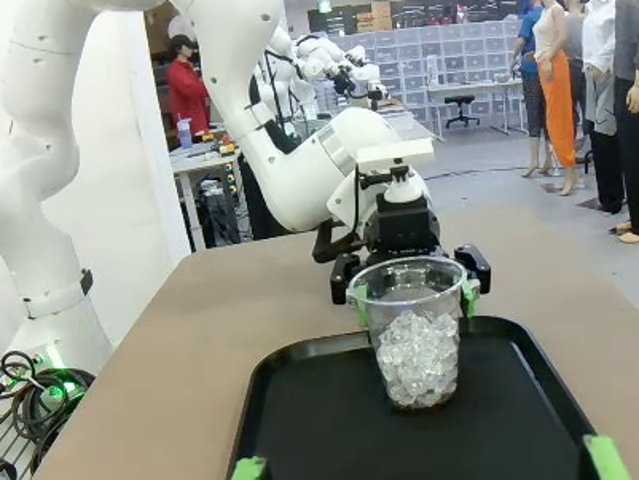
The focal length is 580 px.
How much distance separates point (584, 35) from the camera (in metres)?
3.383

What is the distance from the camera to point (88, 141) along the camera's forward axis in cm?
181.5

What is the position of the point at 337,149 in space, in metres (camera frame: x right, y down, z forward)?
(0.019, -0.101, 0.643)

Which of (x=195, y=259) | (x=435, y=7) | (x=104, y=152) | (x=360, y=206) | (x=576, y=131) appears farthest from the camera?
(x=435, y=7)

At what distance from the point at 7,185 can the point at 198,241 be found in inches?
98.91

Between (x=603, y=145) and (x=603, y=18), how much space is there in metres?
0.825

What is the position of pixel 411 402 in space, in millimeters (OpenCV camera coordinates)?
(70, 125, 431)

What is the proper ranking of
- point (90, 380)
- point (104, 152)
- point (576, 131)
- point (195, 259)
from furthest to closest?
point (576, 131), point (104, 152), point (195, 259), point (90, 380)

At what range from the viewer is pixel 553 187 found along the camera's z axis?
4249 millimetres

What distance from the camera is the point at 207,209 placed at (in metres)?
3.741

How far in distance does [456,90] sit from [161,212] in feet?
14.295

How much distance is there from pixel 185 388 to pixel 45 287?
0.377 meters

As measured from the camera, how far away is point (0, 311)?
6.853 ft

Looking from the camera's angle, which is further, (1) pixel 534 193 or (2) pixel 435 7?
(2) pixel 435 7

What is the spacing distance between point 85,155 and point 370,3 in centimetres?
437.5

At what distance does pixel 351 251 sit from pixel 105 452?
0.332 metres

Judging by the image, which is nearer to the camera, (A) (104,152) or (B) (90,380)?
(B) (90,380)

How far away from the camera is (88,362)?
830mm

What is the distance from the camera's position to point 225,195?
12.283 feet

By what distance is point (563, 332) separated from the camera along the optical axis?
496mm

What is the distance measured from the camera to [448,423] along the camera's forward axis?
405mm

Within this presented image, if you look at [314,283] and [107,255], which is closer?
[314,283]

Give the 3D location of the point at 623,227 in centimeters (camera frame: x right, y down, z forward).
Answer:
(182.2, -9.8, 316.6)
